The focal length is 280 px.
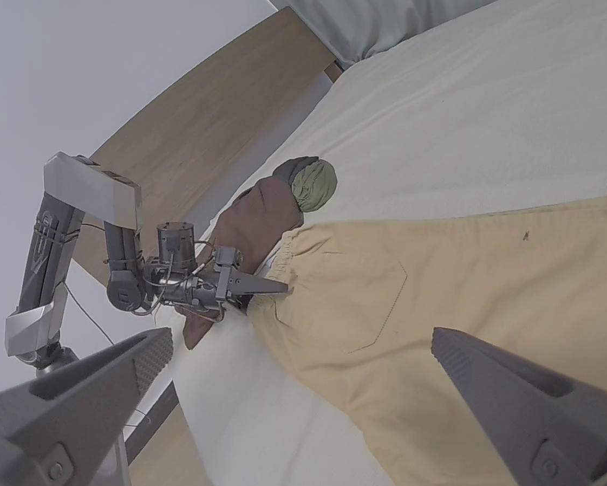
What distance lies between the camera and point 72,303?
33.13 inches

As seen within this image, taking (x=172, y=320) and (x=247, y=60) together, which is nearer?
(x=172, y=320)

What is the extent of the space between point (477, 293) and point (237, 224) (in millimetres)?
511

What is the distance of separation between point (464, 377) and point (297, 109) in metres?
1.33

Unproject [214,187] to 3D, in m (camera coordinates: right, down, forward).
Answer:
(-0.355, -0.213, 1.061)

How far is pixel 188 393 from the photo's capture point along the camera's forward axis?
17.80 inches

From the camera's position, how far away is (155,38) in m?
0.88

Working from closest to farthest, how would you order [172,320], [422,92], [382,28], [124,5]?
[422,92] < [172,320] < [124,5] < [382,28]

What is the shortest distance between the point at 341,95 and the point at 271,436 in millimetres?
1112

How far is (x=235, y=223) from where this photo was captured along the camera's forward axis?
2.098 ft

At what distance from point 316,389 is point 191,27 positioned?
137.6 centimetres

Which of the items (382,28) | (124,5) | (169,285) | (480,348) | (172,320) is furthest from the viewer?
(382,28)

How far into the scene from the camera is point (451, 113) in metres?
0.45

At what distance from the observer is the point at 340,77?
126.5 cm

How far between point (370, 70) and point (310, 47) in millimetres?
426

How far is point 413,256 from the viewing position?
0.32 metres

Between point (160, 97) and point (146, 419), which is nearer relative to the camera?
point (160, 97)

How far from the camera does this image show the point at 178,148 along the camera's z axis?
0.96 meters

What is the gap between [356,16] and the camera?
1.03m

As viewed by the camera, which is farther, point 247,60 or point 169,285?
point 247,60

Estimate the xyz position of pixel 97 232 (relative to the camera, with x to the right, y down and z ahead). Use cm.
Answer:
(-70.2, -1.1, 82.6)

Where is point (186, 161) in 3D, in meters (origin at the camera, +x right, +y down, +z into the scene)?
(-0.446, -0.296, 0.979)

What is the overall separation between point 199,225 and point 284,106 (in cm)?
64.9
